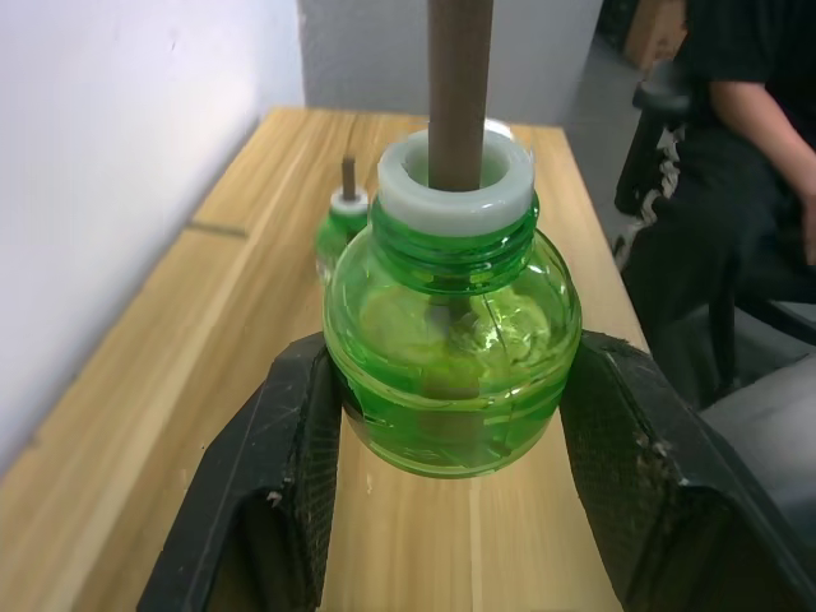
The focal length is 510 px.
Input: What width must the gripper clear to close on the small translucent green liquid bottle near (451, 313)? Tell me briefly.
Output: The small translucent green liquid bottle near (451, 313): about 4.0 cm.
Input: Looking at this photo, what's the depth of the small translucent green liquid bottle near (451, 313)? Tell me briefly.
Output: Around 7.2 cm.
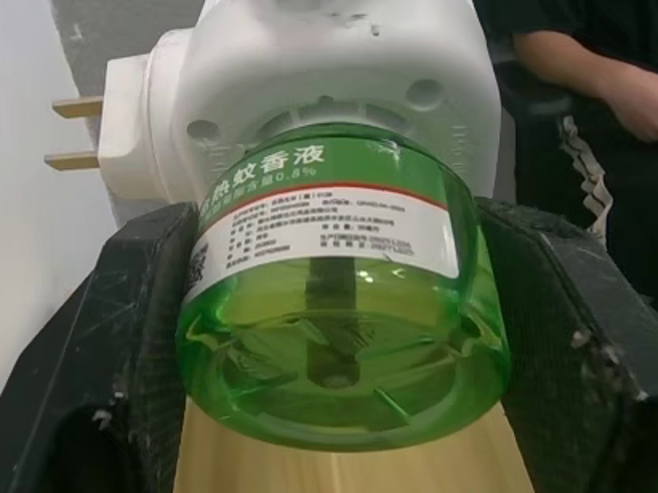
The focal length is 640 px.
Input: What width must the gripper clear to close on the liquid bottle? Tell me briefly.
Output: The liquid bottle: about 3.8 cm.
Input: Looking at this photo, what's the depth of the liquid bottle? Tell me briefly.
Output: Around 6.8 cm.
